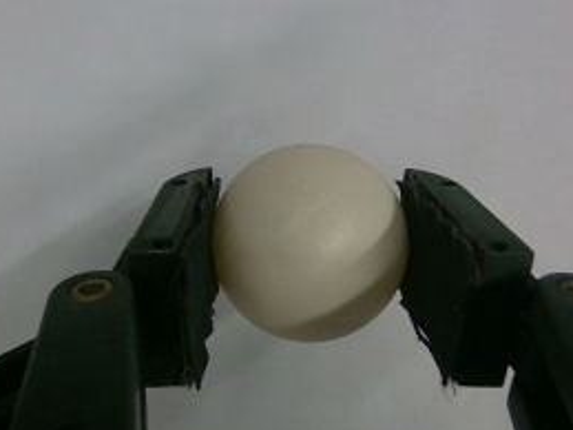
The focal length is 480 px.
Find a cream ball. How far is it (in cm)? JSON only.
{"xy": [308, 244], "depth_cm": 7.6}
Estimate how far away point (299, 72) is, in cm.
18.3
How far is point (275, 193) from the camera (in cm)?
8.0
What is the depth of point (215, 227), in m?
0.085
